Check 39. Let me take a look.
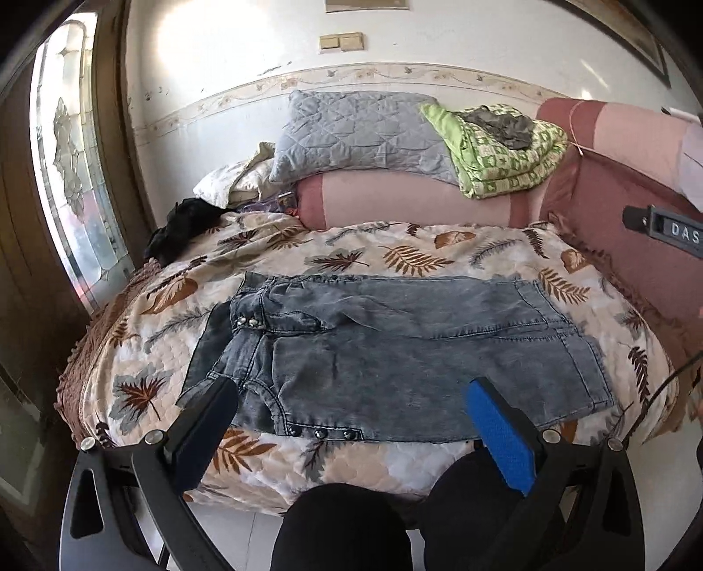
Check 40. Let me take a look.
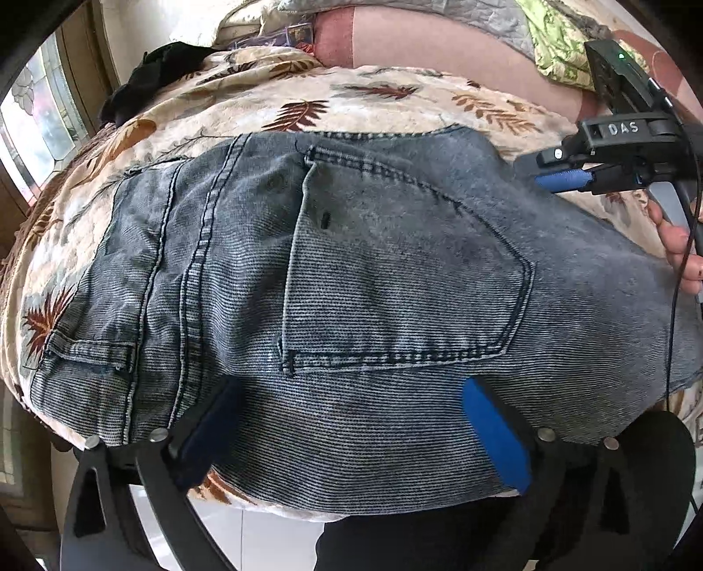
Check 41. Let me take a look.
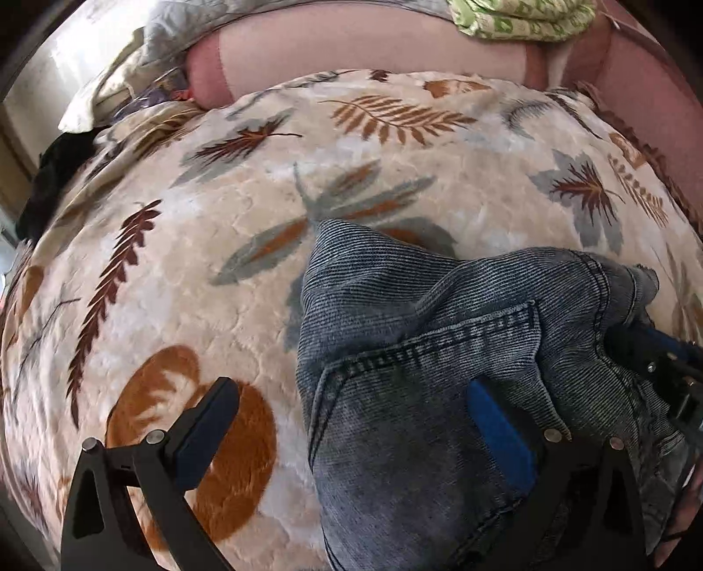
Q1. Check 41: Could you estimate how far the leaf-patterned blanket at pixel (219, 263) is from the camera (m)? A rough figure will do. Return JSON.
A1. {"answer_m": 0.17}

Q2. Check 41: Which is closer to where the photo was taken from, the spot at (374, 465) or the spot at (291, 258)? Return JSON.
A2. {"answer": "spot at (374, 465)"}

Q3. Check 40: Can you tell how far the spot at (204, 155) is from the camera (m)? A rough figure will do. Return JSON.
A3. {"answer_m": 0.13}

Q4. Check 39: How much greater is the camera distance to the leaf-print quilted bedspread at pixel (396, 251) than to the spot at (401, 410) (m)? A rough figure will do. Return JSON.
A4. {"answer_m": 0.36}

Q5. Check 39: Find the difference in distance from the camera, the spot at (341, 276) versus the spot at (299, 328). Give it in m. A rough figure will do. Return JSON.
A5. {"answer_m": 0.13}

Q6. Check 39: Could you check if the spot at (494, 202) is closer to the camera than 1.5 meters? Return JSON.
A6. {"answer": true}

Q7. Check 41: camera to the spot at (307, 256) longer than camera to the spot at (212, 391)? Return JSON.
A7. {"answer": true}

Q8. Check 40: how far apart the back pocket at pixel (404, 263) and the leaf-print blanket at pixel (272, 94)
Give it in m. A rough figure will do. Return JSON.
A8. {"answer_m": 0.36}

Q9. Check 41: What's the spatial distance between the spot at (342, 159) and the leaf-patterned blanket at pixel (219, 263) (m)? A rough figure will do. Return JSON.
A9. {"answer_m": 0.13}

